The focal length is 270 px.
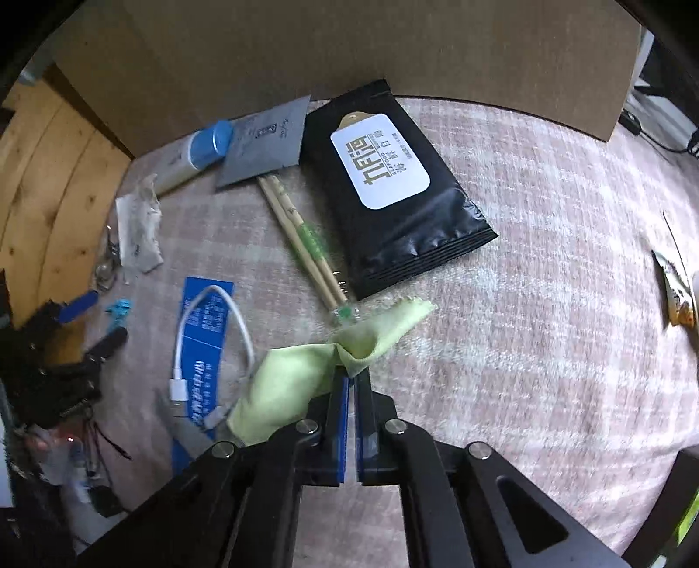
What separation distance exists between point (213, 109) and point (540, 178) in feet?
0.936

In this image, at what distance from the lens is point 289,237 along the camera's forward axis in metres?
0.159

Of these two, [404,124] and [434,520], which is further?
[404,124]

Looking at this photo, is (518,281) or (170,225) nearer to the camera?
(518,281)

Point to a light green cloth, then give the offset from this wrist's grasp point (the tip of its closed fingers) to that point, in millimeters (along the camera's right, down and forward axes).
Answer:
(297, 385), offset (-27, 7, -2)

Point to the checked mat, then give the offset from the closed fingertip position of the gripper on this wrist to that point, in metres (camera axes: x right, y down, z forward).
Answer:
[524, 306], offset (0.092, -0.032, -0.008)

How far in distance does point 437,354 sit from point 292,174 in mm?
147

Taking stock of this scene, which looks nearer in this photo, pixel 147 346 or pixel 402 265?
pixel 402 265

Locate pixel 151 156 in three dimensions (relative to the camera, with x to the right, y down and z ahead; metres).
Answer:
(-0.261, -0.187, 0.246)

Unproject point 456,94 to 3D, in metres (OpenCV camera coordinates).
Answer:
(0.079, -0.151, 0.145)

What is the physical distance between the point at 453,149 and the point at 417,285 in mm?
94

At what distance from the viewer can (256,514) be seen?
0.137 feet

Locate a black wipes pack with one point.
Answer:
(393,188)

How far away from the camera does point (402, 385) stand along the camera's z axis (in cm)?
13.2

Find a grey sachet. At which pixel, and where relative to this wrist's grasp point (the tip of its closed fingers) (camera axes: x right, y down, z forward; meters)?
(267,144), offset (-0.061, -0.149, 0.038)

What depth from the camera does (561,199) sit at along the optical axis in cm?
12.1

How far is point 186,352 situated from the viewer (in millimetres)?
172

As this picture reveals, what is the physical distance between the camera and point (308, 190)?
0.541ft

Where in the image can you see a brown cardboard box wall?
(350, 44)

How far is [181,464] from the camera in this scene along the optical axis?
0.528ft

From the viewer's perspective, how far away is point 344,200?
0.472ft

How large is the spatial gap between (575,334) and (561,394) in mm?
34
